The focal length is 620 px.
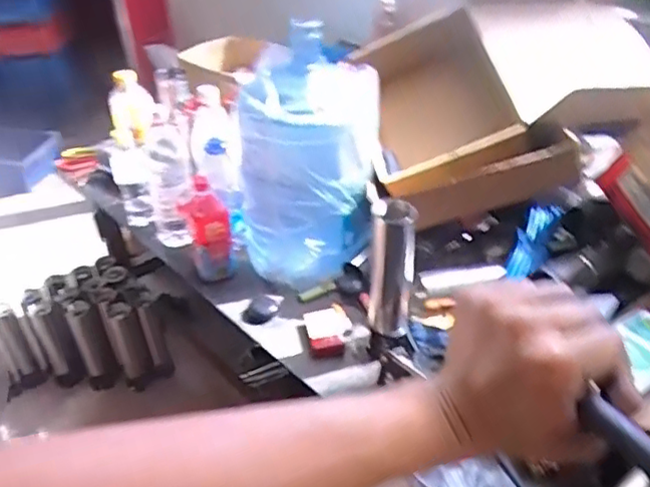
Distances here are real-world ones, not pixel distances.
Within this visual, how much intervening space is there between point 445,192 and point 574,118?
0.906ft

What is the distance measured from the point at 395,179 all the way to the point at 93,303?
3.091 ft

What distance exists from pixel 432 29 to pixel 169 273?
43.17 inches

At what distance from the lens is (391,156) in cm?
124.1

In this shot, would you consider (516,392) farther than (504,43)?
No

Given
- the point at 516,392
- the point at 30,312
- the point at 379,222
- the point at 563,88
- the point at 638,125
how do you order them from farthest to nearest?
the point at 30,312 > the point at 563,88 > the point at 638,125 > the point at 379,222 > the point at 516,392

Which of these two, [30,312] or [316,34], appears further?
[30,312]

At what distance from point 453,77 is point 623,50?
15.36 inches

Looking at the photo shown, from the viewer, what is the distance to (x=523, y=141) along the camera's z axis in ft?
3.716

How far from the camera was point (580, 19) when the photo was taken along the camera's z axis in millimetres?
1321

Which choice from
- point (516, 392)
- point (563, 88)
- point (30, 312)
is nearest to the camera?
point (516, 392)

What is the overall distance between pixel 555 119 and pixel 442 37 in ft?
1.347

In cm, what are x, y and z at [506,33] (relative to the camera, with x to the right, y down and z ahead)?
(37.0, -42.9, 126.9)

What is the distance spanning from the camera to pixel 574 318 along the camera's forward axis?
13.34 inches

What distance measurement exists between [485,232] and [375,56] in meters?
0.440

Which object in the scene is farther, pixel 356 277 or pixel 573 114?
pixel 356 277

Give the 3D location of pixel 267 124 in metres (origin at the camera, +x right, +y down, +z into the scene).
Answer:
(-0.100, -0.206, 1.076)

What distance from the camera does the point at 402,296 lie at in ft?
3.441

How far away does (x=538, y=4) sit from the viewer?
1.338 metres

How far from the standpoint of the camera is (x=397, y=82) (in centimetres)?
141.8

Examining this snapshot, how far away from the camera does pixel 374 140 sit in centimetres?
120.2

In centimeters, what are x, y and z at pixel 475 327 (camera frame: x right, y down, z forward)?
(8.3, 4.6, 34.3)

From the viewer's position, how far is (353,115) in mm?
1113
